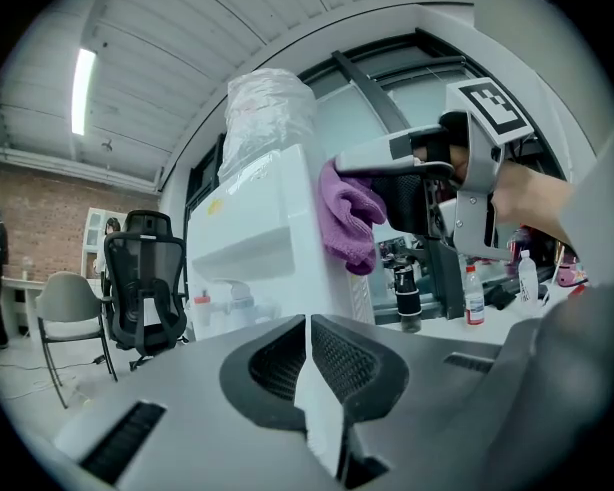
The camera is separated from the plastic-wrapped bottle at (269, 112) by 25.7cm.
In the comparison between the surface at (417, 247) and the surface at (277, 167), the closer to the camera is the surface at (277, 167).
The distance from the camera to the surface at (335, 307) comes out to 12.9cm.
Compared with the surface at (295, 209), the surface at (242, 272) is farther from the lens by 7.5cm.
